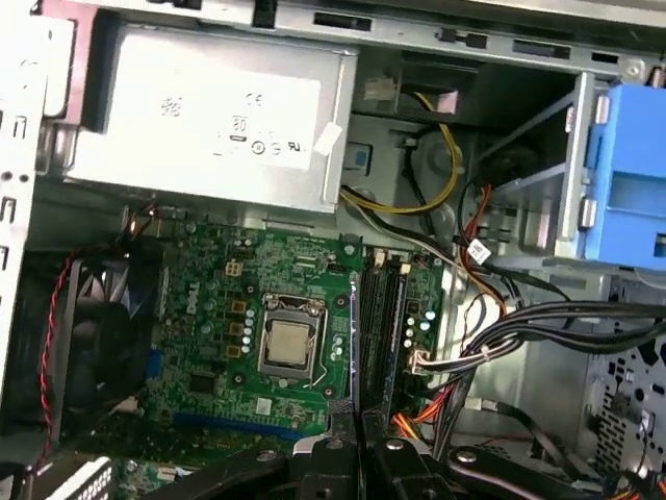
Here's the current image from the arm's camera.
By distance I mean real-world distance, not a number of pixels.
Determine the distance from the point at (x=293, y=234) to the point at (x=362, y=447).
I get 23.5cm.
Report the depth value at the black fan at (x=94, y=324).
It's 22.6cm away.
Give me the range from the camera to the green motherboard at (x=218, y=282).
It's 33.8cm away.
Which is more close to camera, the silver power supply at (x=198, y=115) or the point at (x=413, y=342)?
Should be the silver power supply at (x=198, y=115).
